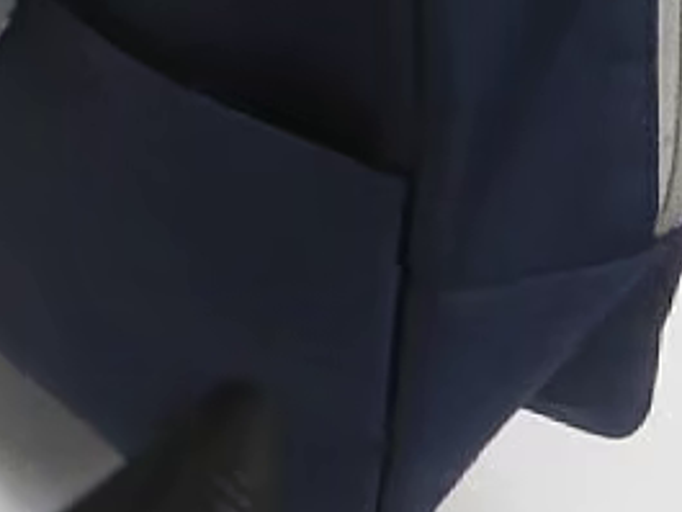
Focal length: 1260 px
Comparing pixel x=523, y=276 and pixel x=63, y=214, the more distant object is pixel x=63, y=214.
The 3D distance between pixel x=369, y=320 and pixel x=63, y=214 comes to 0.076 m.
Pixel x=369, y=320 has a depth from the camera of 0.228 m.
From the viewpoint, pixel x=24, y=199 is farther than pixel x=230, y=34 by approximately 0.056 m.
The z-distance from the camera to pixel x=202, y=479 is 0.098 m.
